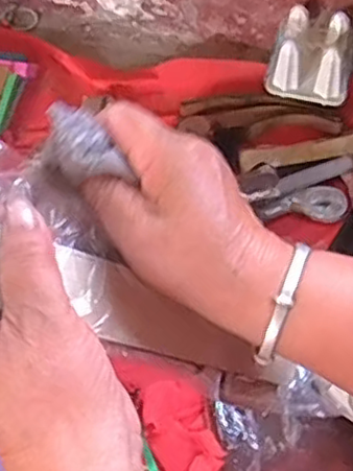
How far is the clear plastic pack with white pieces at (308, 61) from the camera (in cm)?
102.3
